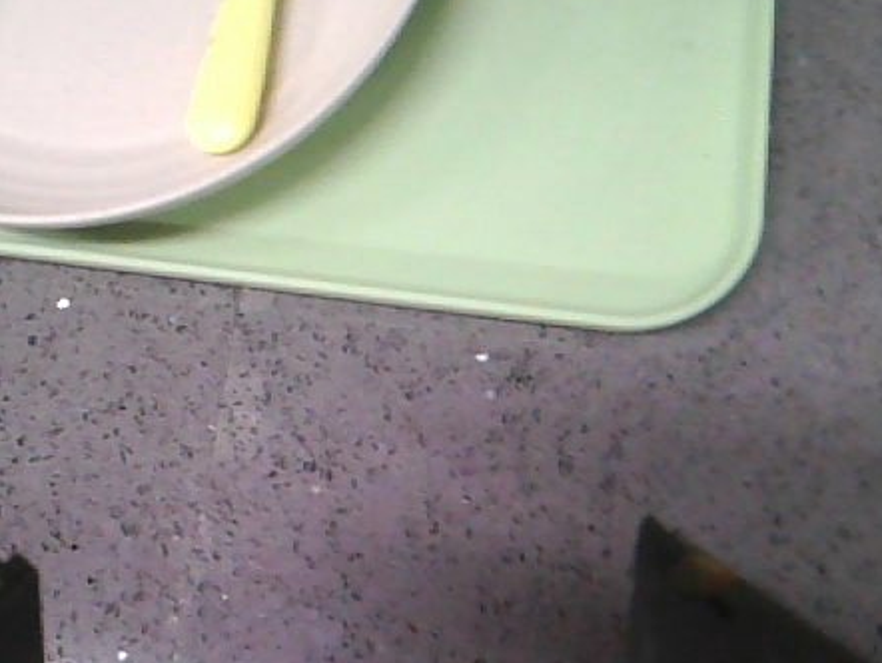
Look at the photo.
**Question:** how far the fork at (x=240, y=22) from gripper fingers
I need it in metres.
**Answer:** ~0.236 metres

